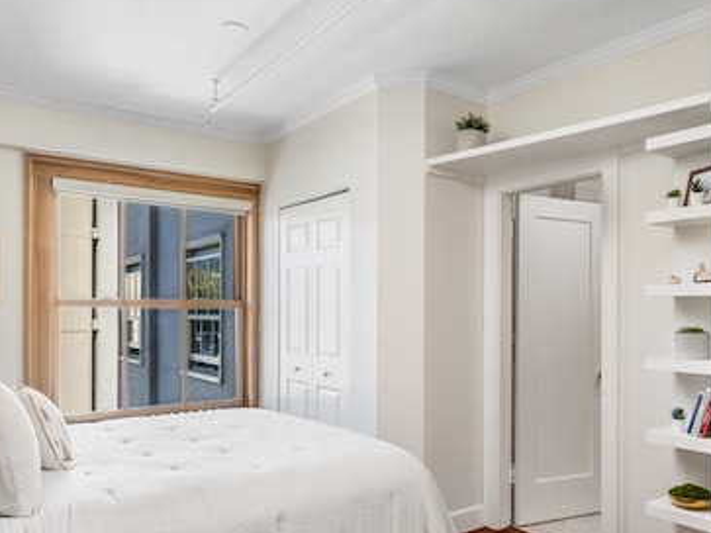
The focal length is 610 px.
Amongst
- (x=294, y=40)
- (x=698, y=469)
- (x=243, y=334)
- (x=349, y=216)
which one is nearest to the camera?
(x=698, y=469)

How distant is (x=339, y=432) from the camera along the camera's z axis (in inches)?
106

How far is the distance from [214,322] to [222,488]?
292 cm

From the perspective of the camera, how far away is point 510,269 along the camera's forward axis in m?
3.75

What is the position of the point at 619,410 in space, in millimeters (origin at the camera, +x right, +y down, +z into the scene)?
(1355, 738, 3028)

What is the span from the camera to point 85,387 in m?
4.32

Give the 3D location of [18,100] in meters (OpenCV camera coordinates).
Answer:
(-2.03, -0.99, 3.93)

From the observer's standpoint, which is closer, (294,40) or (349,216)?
(294,40)

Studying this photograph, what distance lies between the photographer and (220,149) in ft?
15.3

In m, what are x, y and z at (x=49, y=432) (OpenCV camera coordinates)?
(-1.03, 0.56, 2.11)

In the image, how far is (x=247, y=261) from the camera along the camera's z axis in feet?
15.8

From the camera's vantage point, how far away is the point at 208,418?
2984 millimetres

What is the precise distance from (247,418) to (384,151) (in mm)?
1696

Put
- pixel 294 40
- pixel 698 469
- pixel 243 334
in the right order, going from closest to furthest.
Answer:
pixel 698 469 → pixel 294 40 → pixel 243 334

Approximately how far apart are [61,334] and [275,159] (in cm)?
191

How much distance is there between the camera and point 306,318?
4.23m

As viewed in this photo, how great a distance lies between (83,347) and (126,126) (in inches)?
60.4

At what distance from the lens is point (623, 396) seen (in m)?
3.02

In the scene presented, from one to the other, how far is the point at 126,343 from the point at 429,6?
311cm

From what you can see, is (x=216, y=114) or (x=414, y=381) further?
(x=216, y=114)

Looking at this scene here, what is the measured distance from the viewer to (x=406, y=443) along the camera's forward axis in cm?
346

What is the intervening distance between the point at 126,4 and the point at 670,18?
8.03 ft
